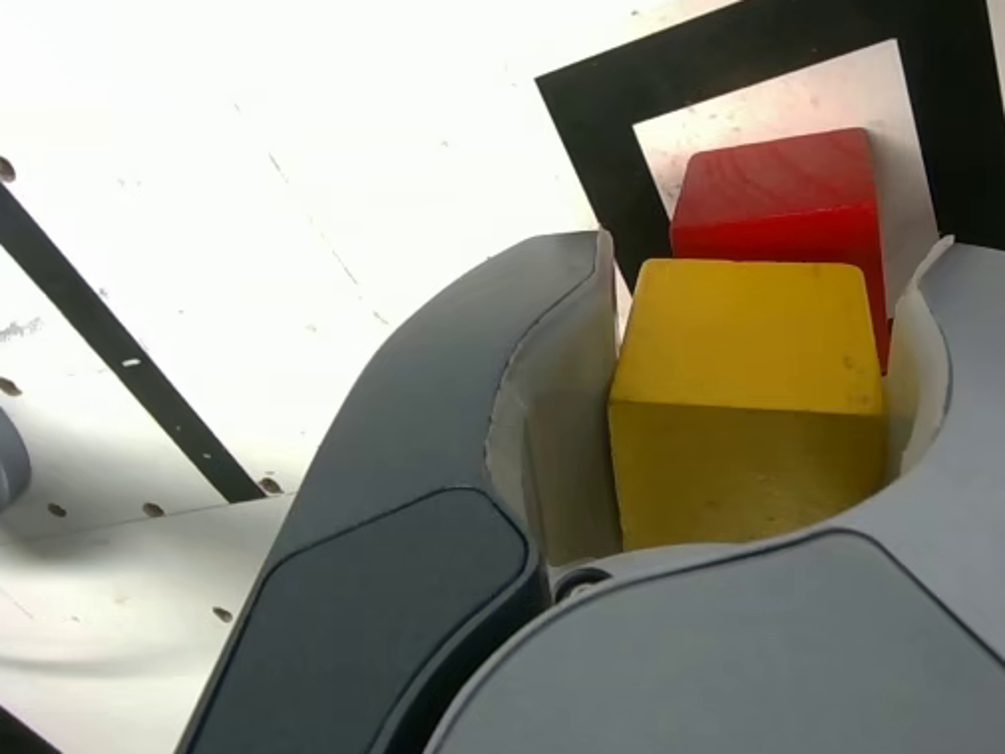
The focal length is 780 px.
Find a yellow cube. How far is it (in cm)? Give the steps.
Position in the image: (745, 394)
Edge pixels: (610, 407), (880, 387)
Size in pixels = √((880 − 610)² + (407 − 387)²) = 271 px
Physical size ≈ 3.8 cm
Depth = focal length × physical size / size in pixels = 780 × 3.8 / 271 = 10.9 cm
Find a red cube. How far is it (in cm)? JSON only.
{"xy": [789, 199], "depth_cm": 15.4}
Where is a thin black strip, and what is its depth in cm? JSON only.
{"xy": [112, 349], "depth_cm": 26.4}
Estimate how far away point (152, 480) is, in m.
0.302
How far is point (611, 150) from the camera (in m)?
0.191
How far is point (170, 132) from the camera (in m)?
0.211
